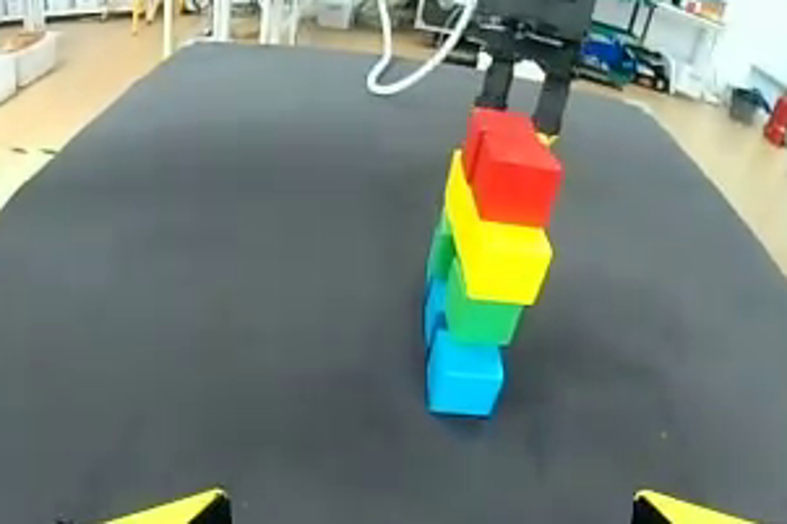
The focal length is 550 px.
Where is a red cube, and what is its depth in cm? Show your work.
Pixel: (519, 170)
Opposite edges: (476, 168), (561, 181)
Size in pixels = sqrt((561 - 476)^2 + (181 - 168)^2) = 86 px
Physical size: about 3.7 cm
Depth = focal length * physical size / size in pixels = 550 * 3.7 / 86 = 23.7 cm
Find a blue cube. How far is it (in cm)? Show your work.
Pixel: (467, 371)
Opposite edges: (427, 369), (503, 376)
Size in pixels = sqrt((503 - 427)^2 + (376 - 369)^2) = 76 px
Physical size: about 3.5 cm
Depth = focal length * physical size / size in pixels = 550 * 3.5 / 76 = 25.3 cm
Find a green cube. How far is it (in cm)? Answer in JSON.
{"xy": [472, 319], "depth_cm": 25.1}
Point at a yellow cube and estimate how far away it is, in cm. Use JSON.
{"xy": [506, 259], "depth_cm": 23.1}
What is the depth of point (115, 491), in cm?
19.5
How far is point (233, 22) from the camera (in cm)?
321.1
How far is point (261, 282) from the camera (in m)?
0.31
